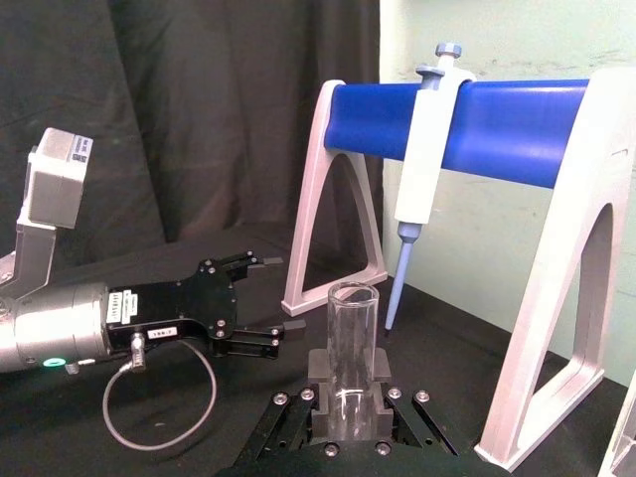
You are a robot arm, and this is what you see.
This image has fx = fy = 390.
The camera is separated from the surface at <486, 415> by 351mm.
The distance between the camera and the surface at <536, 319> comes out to 256mm.
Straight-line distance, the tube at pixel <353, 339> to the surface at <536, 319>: 177mm.
